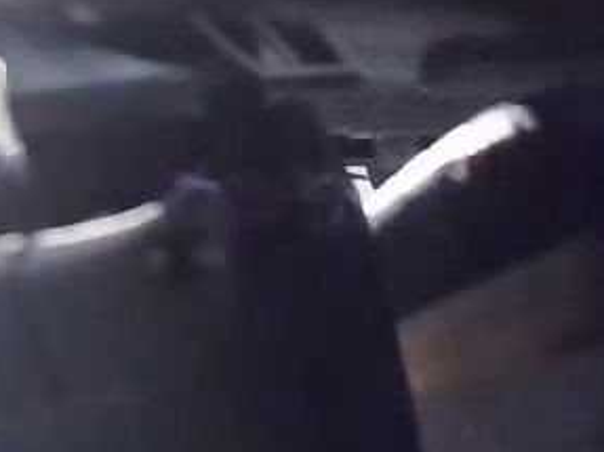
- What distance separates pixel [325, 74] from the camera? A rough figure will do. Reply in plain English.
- From the lens, pixel [325, 74] is about 7 centimeters away.
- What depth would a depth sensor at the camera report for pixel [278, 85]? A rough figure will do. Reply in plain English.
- The camera sees pixel [278, 85] at a depth of 7 centimeters.
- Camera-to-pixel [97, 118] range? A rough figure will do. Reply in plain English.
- In camera coordinates, pixel [97, 118] has a depth of 7 centimeters.
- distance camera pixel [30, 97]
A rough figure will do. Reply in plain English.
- From the viewpoint of this photo, pixel [30, 97] is 7 centimeters away.
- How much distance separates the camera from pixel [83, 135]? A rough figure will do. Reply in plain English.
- Judging by eye, pixel [83, 135] is 7 centimeters from the camera.
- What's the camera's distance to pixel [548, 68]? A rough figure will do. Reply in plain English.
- The depth of pixel [548, 68] is 6 centimeters.
